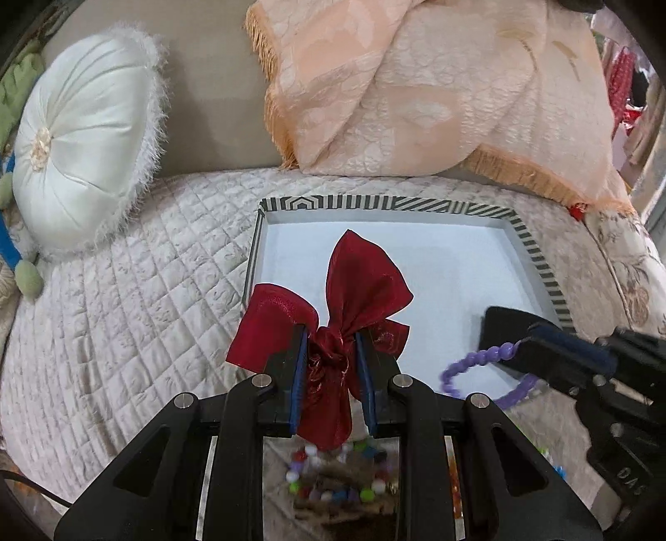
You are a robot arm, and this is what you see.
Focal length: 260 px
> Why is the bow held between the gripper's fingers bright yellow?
The bow isn't yellow; it is dark red.
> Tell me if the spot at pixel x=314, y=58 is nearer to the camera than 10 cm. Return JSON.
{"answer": false}
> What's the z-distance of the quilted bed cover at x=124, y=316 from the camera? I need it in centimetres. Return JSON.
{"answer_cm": 21.3}
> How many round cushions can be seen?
Just one
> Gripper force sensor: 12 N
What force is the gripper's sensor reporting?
12 N
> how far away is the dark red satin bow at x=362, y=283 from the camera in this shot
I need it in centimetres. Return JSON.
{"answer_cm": 12.0}
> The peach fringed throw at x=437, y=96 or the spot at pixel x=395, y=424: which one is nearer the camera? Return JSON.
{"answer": "spot at pixel x=395, y=424"}
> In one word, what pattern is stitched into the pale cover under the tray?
Diamonds
